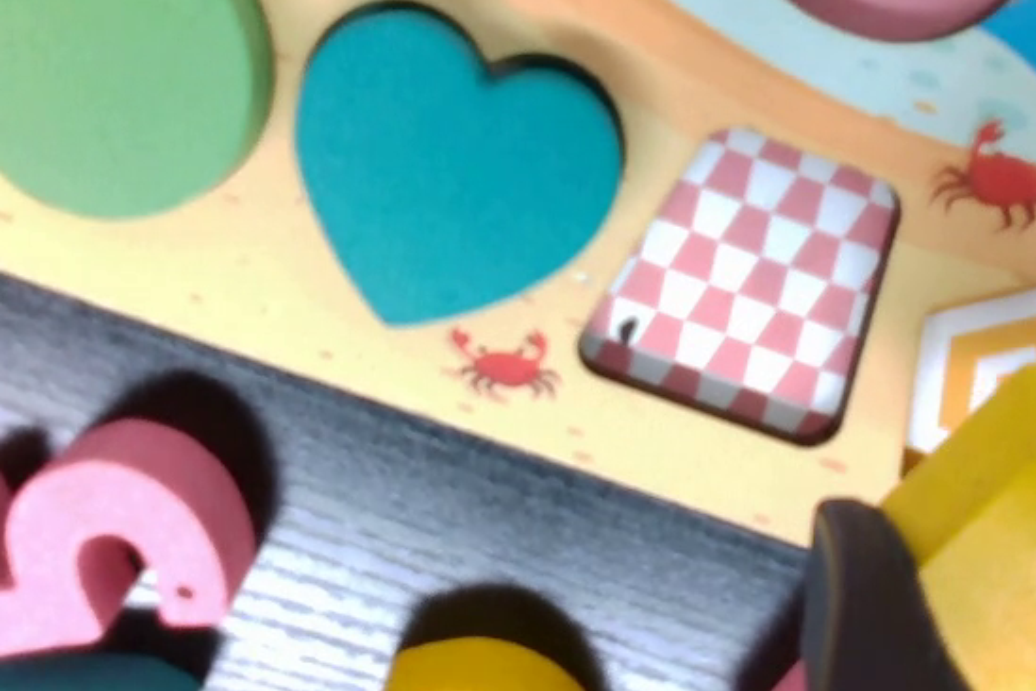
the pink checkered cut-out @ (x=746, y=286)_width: 0.030 m.
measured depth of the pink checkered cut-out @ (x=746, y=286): 0.140 m.
